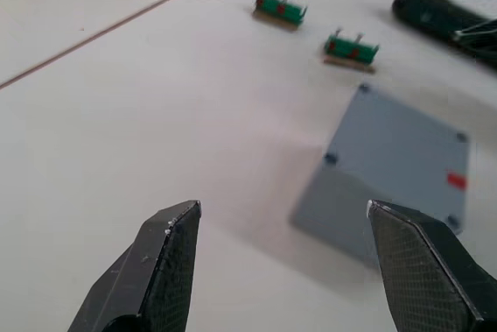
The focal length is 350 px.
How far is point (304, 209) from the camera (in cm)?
18.7
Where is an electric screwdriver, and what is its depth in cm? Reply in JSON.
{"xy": [432, 19], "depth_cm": 37.2}
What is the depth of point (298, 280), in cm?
17.8
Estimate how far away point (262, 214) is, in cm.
19.8
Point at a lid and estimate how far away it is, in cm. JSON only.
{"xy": [401, 149], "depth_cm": 17.2}
